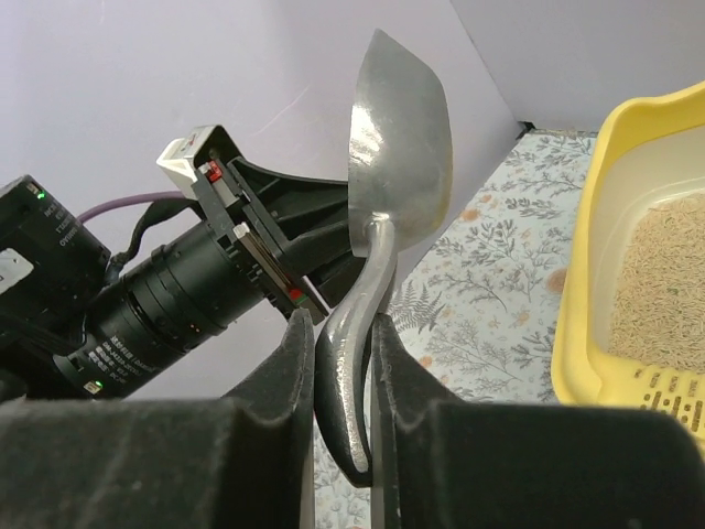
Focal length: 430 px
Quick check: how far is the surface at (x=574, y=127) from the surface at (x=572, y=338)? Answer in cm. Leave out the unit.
47.7
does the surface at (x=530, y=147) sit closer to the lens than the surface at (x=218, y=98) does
nope
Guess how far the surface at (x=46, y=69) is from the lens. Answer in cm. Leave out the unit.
47.0
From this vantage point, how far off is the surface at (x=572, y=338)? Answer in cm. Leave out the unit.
38.6
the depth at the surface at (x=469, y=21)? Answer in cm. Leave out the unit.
69.0
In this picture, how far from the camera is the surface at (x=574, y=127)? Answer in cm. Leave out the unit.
71.5
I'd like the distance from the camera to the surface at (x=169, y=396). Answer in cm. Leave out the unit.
65.8
